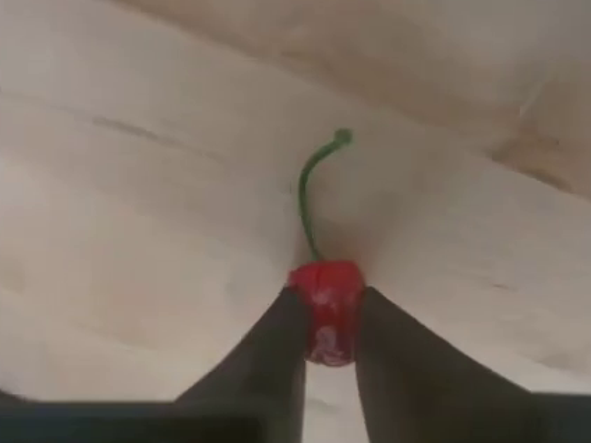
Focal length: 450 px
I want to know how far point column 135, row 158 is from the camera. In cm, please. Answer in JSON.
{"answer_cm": 10.9}
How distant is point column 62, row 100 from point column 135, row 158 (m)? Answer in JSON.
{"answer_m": 0.021}
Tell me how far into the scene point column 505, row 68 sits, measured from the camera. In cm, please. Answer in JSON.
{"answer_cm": 8.9}
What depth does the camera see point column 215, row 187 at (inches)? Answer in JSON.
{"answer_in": 4.4}
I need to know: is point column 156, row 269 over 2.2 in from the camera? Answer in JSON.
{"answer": true}
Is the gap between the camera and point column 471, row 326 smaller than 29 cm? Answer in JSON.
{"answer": true}
